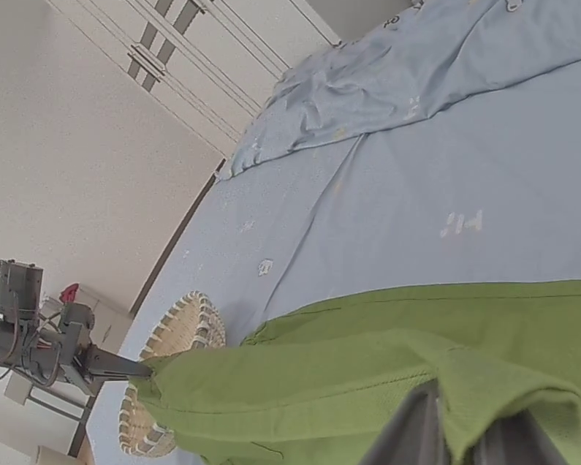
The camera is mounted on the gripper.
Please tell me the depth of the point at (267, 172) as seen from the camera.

Approx. 40.3 inches.

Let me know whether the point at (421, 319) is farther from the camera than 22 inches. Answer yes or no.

No.

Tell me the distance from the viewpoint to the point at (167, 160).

Approx. 111.5 inches.

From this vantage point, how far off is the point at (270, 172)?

Approx. 39.5 inches.

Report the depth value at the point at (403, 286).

Approx. 14.7 inches.

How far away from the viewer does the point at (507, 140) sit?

Approx. 14.5 inches.

